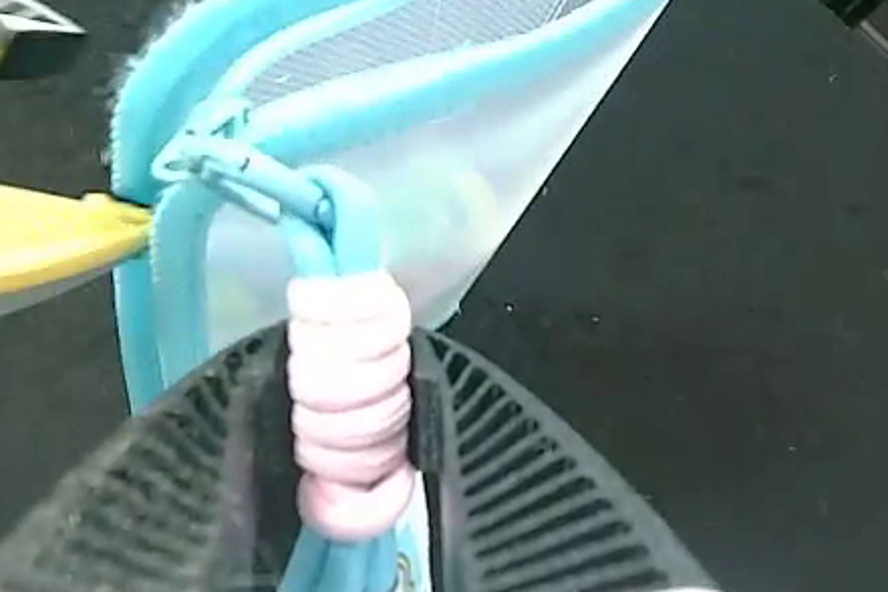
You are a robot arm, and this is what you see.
the pink coil aperture needed (millimetres) = 15
depth at the pink coil (millimetres) = 118
length (the pink coil) (millimetres) = 35
